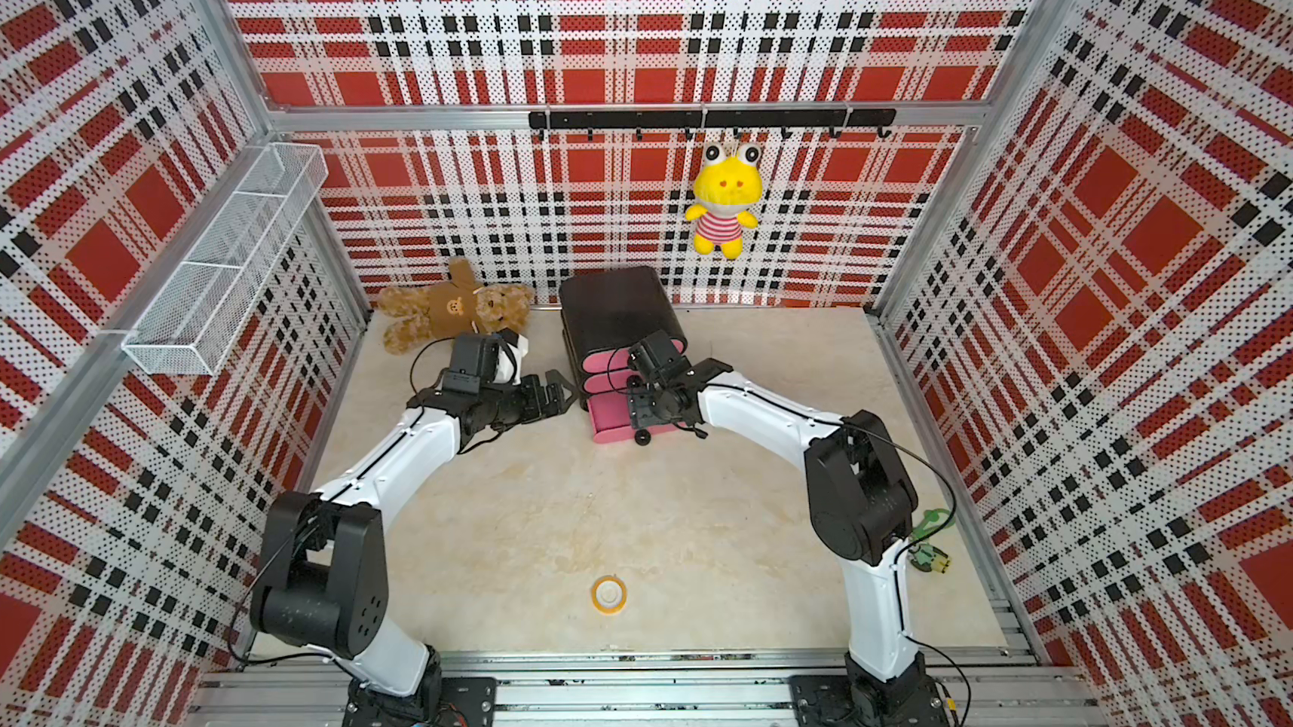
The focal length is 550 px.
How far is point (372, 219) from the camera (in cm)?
110.4
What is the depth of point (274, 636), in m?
0.460
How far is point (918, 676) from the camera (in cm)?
65.8
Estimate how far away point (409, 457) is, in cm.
55.1
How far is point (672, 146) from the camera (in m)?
0.990
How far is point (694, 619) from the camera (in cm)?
83.2
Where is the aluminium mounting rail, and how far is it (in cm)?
(565, 701), 76.5 cm
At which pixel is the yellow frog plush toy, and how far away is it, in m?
(727, 181), 0.930 m
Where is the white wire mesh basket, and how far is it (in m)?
(198, 315), 0.710 m
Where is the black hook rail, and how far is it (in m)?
(639, 125), 0.900 m
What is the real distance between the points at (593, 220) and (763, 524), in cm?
66.0
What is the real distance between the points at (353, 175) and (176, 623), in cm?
75.8
